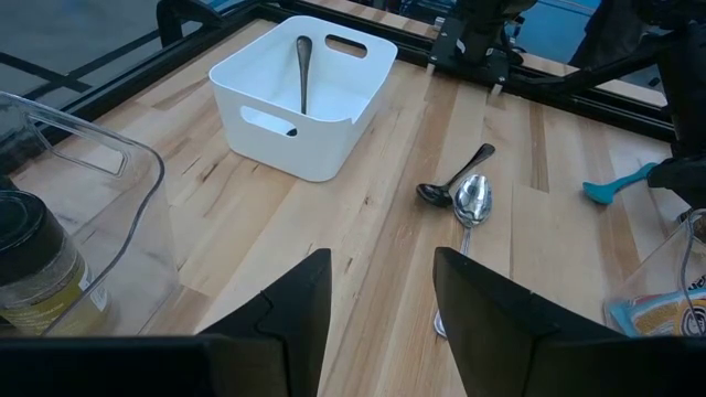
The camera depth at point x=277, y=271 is 29.0 centimeters.
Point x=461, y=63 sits 54.9 centimeters from the camera.
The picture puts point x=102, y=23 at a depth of 220.4 centimeters.
